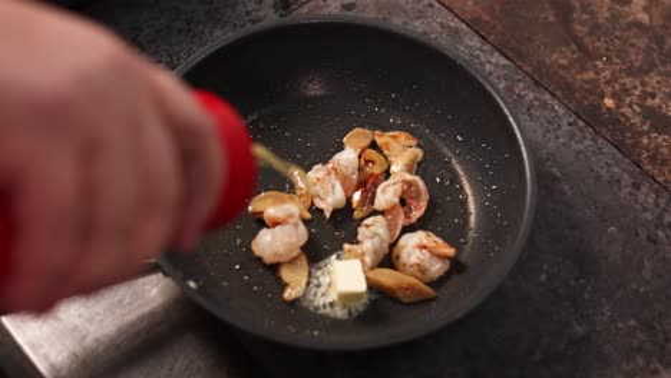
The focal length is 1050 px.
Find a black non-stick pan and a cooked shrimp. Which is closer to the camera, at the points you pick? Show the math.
Black non-stick pan: pixel (313, 129), depth ~ 80.7 cm
Cooked shrimp: pixel (422, 255), depth ~ 70.9 cm
Comparison: 70.9 < 80.7
Answer: cooked shrimp
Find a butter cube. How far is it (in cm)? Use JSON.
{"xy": [349, 281], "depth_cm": 69.2}
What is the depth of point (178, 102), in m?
0.472
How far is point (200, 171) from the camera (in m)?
0.488
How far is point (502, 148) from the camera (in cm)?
75.8
